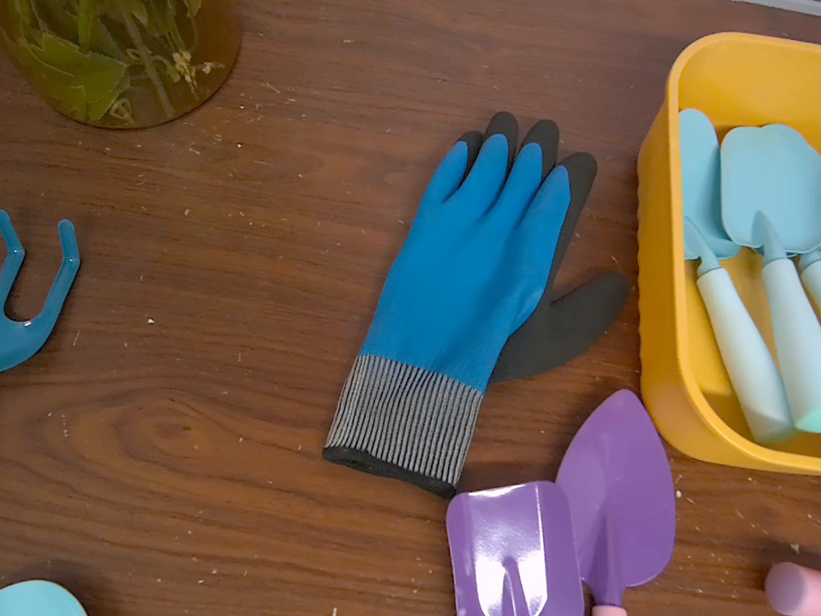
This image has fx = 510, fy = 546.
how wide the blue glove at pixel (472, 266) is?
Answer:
In reality, the blue glove at pixel (472, 266) is 0.084 m wide.
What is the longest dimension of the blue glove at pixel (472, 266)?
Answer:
The longest measurement of the blue glove at pixel (472, 266) is around 0.236 m.
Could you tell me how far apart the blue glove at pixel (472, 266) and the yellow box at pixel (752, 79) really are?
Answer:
The 3D distance between the blue glove at pixel (472, 266) and the yellow box at pixel (752, 79) comes to 0.220 m.
